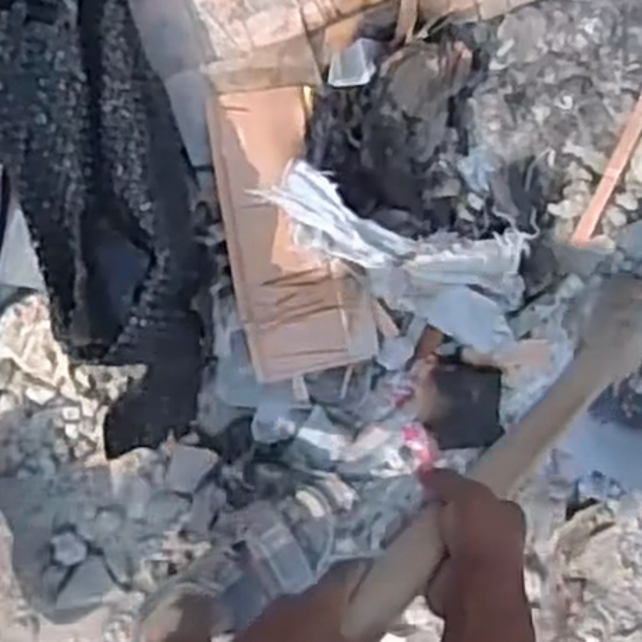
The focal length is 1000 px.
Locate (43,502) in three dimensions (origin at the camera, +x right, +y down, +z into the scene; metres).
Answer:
(-0.326, 0.214, 1.249)

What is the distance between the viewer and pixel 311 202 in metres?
1.001

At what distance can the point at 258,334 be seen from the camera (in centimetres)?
110.9

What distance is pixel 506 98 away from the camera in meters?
1.168

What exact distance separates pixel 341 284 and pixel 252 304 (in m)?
0.098

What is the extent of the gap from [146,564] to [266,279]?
0.401 m

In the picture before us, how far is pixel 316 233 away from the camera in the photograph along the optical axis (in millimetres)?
1036

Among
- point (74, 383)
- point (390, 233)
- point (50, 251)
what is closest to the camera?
point (50, 251)

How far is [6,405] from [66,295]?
0.341 m

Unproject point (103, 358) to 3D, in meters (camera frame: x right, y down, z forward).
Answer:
(-0.200, 0.034, 0.968)

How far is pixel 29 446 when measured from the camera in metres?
1.232

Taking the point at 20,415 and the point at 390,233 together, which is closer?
the point at 390,233

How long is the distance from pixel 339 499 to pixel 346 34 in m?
0.544

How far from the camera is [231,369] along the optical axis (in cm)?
113.7

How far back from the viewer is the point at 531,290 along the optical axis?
1154 millimetres

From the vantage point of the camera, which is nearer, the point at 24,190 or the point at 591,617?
the point at 24,190

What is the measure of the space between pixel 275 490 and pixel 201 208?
325 millimetres

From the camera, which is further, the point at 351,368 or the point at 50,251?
the point at 351,368

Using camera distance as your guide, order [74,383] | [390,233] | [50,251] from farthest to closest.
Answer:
[74,383]
[390,233]
[50,251]

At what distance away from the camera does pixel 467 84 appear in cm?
115.3

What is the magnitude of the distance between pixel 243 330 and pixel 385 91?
0.308 meters

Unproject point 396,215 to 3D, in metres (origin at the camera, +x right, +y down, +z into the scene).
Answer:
(0.083, -0.116, 1.097)

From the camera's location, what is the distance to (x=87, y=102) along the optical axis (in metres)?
0.986
